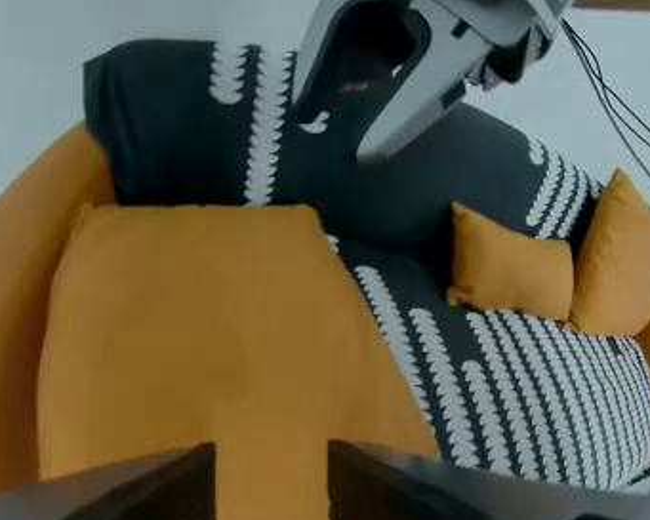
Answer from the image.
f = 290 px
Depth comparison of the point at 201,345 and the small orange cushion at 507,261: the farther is the small orange cushion at 507,261.
